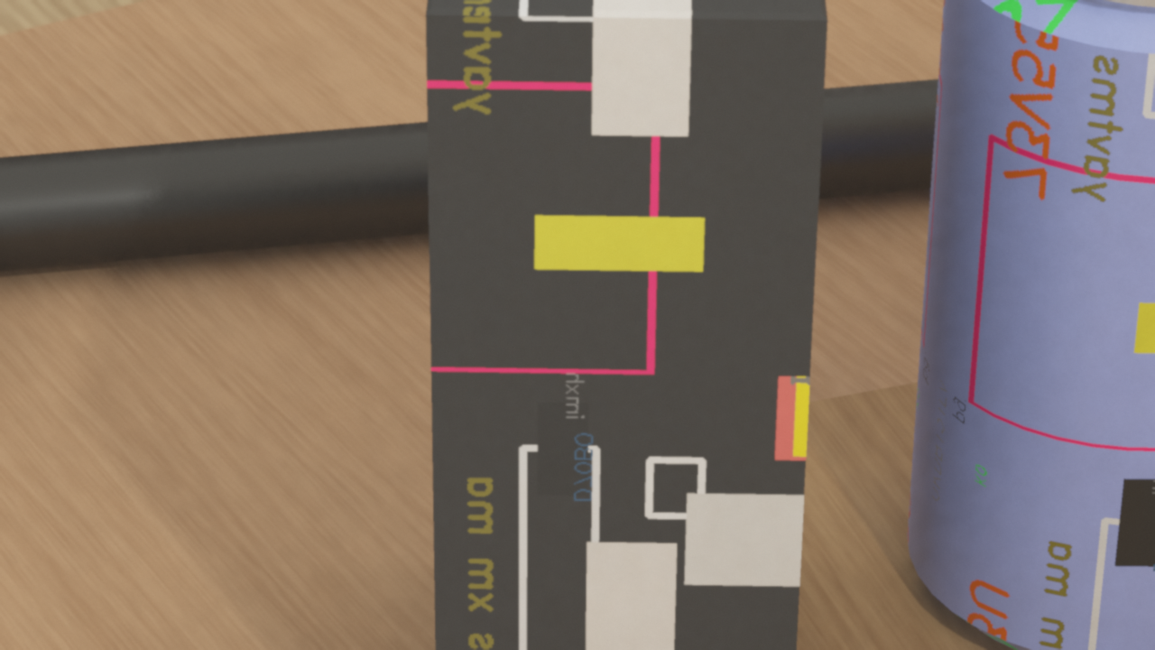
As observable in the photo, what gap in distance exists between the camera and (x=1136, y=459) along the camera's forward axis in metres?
0.62

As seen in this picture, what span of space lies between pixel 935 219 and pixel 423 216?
0.566 feet

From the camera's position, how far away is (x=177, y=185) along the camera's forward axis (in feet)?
2.51

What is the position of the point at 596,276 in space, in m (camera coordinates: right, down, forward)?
(0.003, -0.007, 0.549)

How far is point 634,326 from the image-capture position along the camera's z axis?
55.4 cm

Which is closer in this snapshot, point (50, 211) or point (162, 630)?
point (162, 630)

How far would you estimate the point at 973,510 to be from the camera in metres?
0.65

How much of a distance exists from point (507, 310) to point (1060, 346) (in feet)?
0.38

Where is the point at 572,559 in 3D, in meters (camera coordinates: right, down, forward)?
(-0.001, 0.038, 0.576)

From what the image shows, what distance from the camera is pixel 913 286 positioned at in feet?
2.54

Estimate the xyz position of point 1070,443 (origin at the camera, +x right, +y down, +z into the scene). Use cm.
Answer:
(8.7, 2.1, 62.5)

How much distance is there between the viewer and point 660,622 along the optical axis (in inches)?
22.94

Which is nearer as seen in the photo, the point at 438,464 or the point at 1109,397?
the point at 438,464

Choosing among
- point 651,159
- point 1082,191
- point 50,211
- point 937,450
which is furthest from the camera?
point 50,211

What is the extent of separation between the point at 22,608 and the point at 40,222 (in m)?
0.12

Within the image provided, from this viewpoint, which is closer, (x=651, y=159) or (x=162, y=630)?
(x=651, y=159)

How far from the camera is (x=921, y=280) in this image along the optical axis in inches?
30.57

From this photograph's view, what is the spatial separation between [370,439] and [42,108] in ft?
0.54

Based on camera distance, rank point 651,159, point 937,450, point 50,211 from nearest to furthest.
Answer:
point 651,159, point 937,450, point 50,211

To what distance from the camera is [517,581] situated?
579 millimetres

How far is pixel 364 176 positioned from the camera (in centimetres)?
77.2

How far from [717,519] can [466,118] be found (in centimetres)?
8.2

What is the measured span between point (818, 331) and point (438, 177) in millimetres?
230
